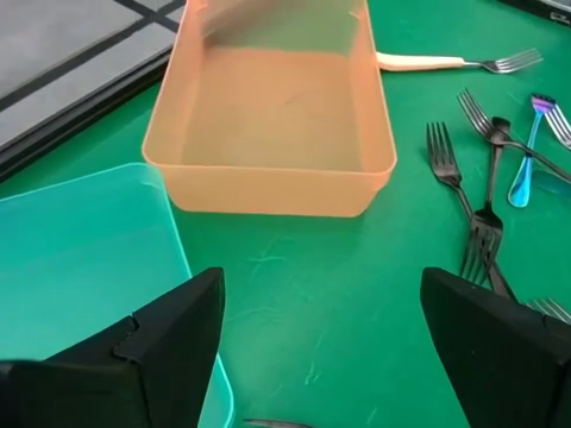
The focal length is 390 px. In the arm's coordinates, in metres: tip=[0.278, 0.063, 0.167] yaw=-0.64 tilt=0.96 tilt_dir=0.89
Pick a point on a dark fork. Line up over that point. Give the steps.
Dark fork: at (441, 155)
Going straight down, the gripper lands at: (288, 397)
Offset right in the image: about 0.147 m
Offset up in the image: about 0.215 m
Image right, in the arm's axes = (cos(yaw), sin(yaw)) = (cos(-0.64), sin(-0.64)) = (0.802, -0.597)
Image up, in the arm's axes = (-sin(yaw), cos(yaw)) = (0.597, 0.802)
Move = offset right * image right + offset up * image up = 0.147 * (0.802, -0.597) + 0.215 * (0.597, 0.802) = (0.246, 0.085) m
Goal = tip + move = (0.278, 0.063) + (0.246, 0.085) = (0.524, 0.148) m
Distance to move = sqrt(0.246^2 + 0.085^2) = 0.260 m
Lined up before moving (within 0.02 m)? 0.260 >= 0.02, so no
